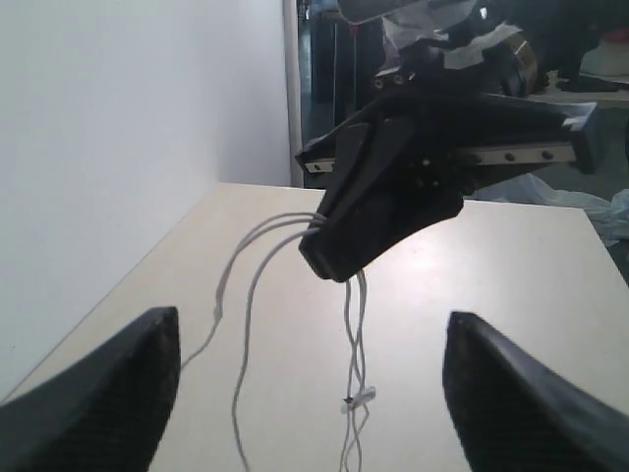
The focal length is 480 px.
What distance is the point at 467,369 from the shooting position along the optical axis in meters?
0.105

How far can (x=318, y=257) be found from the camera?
0.642ft

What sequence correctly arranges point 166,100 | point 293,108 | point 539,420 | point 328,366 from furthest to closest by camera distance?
point 293,108, point 166,100, point 328,366, point 539,420

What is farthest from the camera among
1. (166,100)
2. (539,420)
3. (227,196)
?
(227,196)

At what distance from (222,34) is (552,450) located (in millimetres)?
1009

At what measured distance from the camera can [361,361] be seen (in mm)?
551

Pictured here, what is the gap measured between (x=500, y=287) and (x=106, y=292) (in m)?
0.551

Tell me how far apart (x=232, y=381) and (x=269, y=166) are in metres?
0.869

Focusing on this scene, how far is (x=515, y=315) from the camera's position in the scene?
63.1cm

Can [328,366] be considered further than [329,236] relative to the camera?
Yes

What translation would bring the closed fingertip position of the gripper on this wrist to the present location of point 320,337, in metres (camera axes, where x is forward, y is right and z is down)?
(0.479, 0.008, 0.121)

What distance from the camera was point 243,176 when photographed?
1153mm

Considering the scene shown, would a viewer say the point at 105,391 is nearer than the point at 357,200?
Yes

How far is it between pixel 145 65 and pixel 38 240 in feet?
1.019

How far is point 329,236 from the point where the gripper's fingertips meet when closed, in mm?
79

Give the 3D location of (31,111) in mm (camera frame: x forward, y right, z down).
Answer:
(525, -301, -110)

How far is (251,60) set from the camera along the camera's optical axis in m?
1.136

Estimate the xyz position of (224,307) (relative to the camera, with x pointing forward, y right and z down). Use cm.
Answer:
(65.5, -11.9, 12.6)

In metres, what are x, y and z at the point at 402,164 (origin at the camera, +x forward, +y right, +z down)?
(0.211, 0.039, -0.021)

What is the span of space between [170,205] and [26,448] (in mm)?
796

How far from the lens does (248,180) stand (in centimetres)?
118.5

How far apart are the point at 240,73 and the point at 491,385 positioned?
1.067 meters

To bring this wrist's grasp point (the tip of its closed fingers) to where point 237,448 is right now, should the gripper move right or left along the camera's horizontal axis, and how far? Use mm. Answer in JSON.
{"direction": "left", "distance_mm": 73}

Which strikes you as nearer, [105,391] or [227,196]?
[105,391]

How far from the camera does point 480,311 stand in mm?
639

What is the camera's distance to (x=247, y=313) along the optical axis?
2.035 feet

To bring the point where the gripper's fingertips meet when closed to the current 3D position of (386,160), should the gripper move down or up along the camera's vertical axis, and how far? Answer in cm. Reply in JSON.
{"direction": "up", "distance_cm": 5.5}
